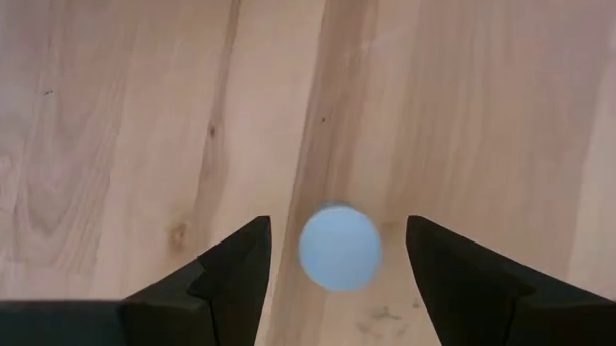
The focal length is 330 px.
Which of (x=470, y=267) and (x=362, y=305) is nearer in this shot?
(x=470, y=267)

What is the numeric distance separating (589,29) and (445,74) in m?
0.08

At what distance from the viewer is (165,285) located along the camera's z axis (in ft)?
0.21

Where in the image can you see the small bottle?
(340,247)

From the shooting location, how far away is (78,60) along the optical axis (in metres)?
0.17

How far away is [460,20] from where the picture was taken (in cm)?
16.9

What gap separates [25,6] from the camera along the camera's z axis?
0.565 ft

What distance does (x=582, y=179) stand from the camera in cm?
16.6

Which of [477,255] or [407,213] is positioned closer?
[477,255]

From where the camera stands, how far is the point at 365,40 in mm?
170

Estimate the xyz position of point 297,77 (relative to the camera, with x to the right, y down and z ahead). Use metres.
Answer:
(-0.006, -0.049, 0.170)

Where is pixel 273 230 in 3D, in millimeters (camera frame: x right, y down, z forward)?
(-18, 30, 169)

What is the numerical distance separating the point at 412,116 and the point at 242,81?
0.09 m

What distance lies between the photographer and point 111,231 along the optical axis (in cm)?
17.0

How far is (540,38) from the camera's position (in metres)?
0.17

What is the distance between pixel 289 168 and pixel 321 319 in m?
0.08

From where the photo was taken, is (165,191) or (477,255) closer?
(477,255)
